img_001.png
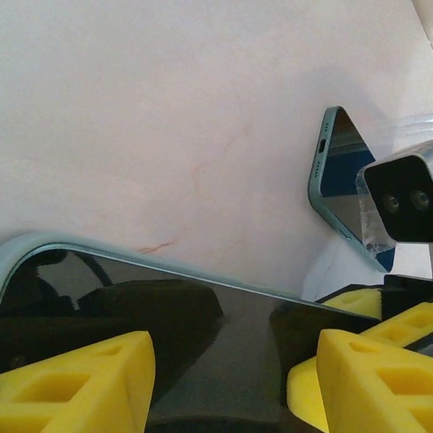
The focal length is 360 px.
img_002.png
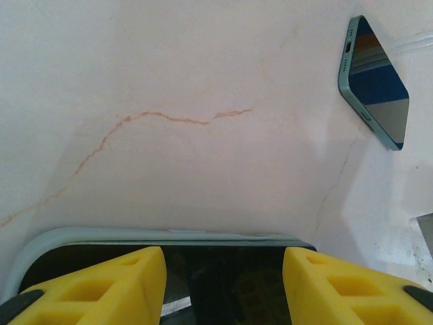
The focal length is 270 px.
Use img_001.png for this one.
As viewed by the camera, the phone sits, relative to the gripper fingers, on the right.
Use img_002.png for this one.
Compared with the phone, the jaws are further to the left in the image.
